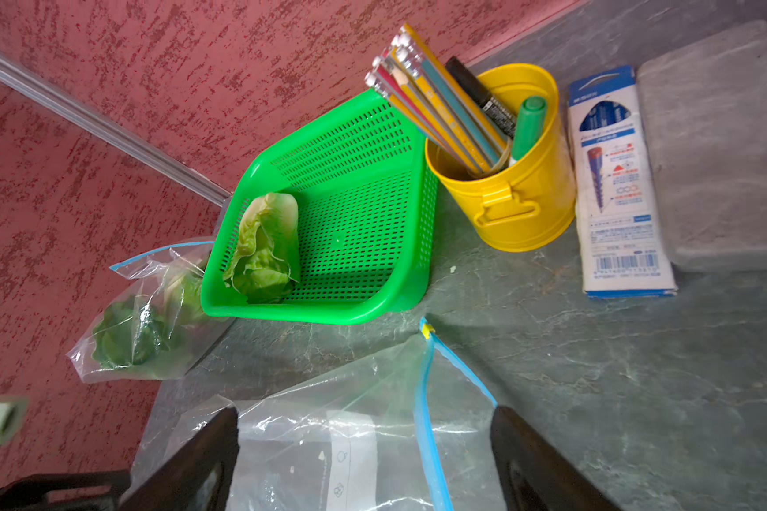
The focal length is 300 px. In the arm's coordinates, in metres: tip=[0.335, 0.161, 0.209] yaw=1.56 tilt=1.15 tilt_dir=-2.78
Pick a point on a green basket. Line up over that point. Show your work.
Green basket: at (357, 177)
Where the gripper would land: (524, 445)
Offset right in the image ≈ -0.147 m
Offset up in the image ≈ 0.336 m
Image right, in the arm's axes = (cos(yaw), sin(yaw)) = (cos(1.56), sin(1.56)) = (0.011, 1.000)
Image up, in the arm's axes = (-sin(yaw), cos(yaw)) = (-1.000, 0.011)
Move = offset right · image right + offset up · image up = -0.147 · (0.011, 1.000) + 0.336 · (-1.000, 0.011) = (-0.338, -0.143) m
Target = tip + move = (0.335, 0.161) + (-0.338, -0.143) = (-0.003, 0.018) m
Distance to move = √((-0.338)² + (-0.143)²) = 0.367 m
Lined up already (within 0.02 m)? 0.367 ≥ 0.02, so no
